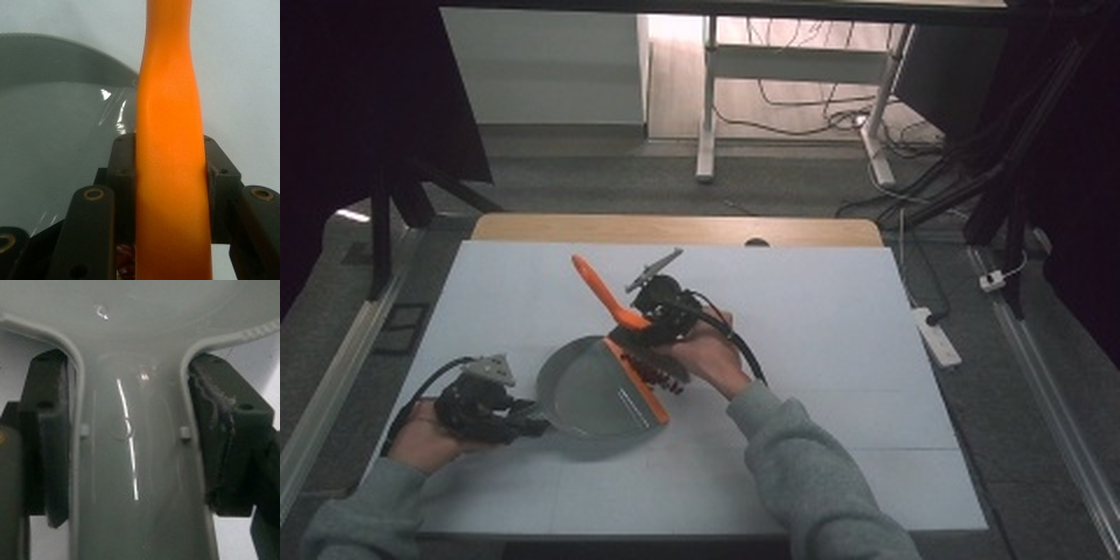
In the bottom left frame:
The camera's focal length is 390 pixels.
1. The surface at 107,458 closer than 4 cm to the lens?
no
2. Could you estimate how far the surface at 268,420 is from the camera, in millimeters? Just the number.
82
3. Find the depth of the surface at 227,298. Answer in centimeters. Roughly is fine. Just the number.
15
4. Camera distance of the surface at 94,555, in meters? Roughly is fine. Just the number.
0.08
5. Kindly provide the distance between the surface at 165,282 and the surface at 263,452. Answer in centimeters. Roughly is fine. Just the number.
9
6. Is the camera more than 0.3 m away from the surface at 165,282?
no
